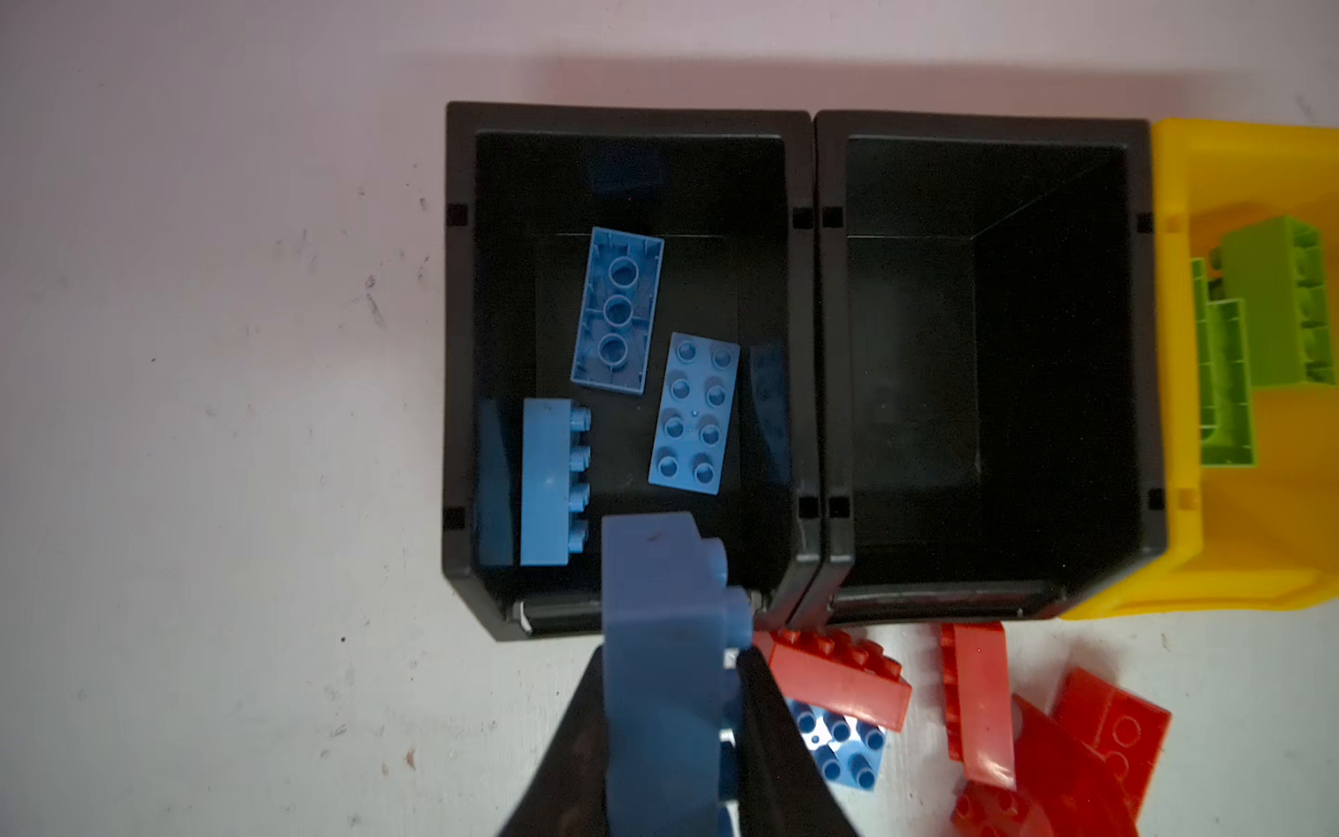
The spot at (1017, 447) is 2.2 cm above the tabletop.
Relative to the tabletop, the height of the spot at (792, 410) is 7.4 cm.
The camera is 23.0 cm above the tabletop.
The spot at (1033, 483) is 2.9 cm above the tabletop.
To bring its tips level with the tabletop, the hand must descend 13.3 cm.
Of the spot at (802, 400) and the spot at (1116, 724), the spot at (802, 400) is higher.
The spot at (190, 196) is 0.0 cm above the tabletop.
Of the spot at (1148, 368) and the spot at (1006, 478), the spot at (1148, 368) is higher.
